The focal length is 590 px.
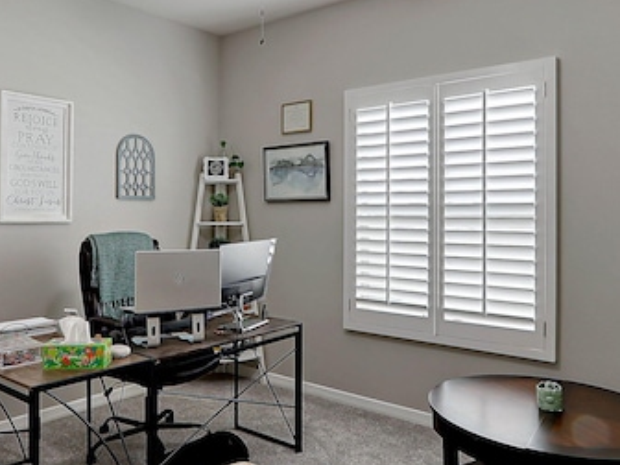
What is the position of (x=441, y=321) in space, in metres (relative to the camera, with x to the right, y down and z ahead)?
(0.80, 0.54, 3.67)

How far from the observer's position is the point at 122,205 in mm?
4139

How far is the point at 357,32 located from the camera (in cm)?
402

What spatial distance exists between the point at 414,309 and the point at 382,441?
0.83 metres

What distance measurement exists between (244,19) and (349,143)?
1.35 meters

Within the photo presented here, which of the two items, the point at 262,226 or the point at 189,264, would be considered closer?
the point at 189,264

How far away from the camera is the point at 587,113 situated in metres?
3.16

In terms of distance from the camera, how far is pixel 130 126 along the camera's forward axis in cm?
415

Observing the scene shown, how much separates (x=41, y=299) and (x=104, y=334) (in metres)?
0.99

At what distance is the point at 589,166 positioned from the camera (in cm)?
317

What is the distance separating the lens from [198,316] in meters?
2.94

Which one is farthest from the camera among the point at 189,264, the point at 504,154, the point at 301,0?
the point at 301,0

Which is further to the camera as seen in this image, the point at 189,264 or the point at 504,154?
the point at 504,154

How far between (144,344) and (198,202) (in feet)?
6.67

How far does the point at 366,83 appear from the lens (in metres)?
3.99

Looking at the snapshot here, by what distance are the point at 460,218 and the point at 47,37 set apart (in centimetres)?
284

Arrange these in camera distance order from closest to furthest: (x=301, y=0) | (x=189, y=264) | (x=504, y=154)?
(x=189, y=264)
(x=504, y=154)
(x=301, y=0)

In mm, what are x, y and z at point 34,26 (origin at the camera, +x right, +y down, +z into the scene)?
(-1746, -1300, 3534)

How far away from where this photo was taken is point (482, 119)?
346cm

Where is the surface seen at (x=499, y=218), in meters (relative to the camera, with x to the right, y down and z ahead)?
(1.07, -0.08, 3.43)

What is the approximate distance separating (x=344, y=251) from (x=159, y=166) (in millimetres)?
1545

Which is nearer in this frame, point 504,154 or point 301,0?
point 504,154

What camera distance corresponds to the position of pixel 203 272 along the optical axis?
281 cm
